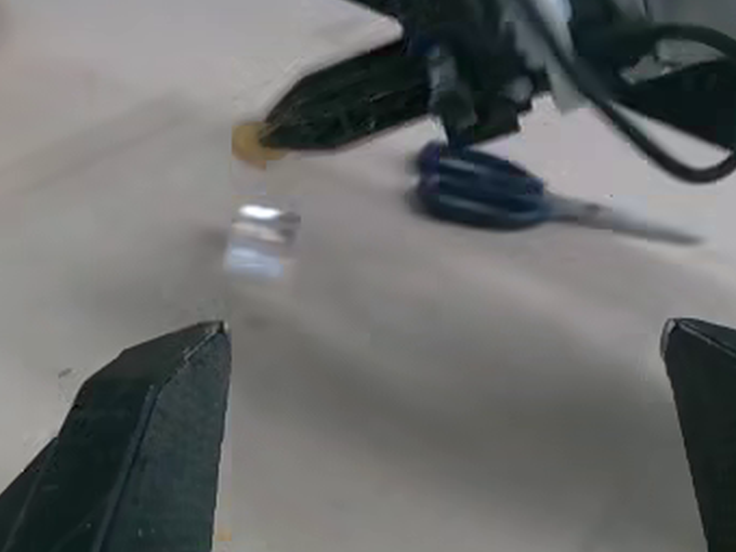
Is the gold coin @ x=254, y=141 less than 20 in from the camera? Yes
Is the camera more than 40 in away from pixel x=362, y=282? No
Distance from the gold coin @ x=254, y=141 to pixel x=321, y=107, in inches? Number only. 1.7
At what distance from the camera does pixel x=713, y=395 appear, in inches? Number only. 3.5
Need to know the nearer one: pixel x=3, y=180 or pixel x=360, y=189. pixel x=3, y=180
Please compute the straight-line distance between pixel x=360, y=189 and pixel x=362, y=282. Use inches. Number only. 3.4
